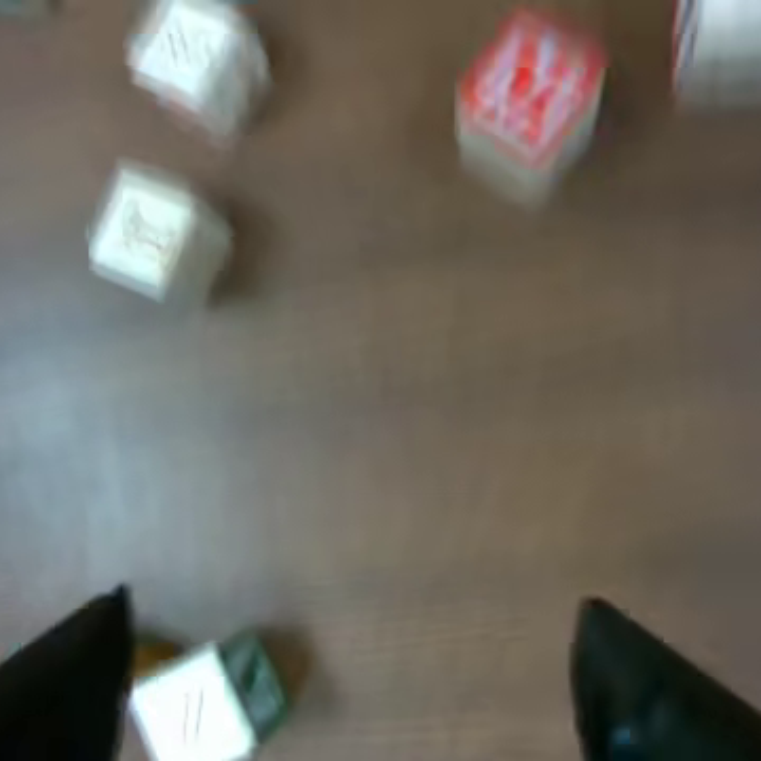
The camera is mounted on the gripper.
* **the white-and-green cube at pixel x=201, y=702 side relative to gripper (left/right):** Left
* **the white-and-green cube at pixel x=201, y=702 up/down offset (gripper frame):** Down by 0.09 m
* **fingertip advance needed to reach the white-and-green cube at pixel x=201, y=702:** 0.07 m
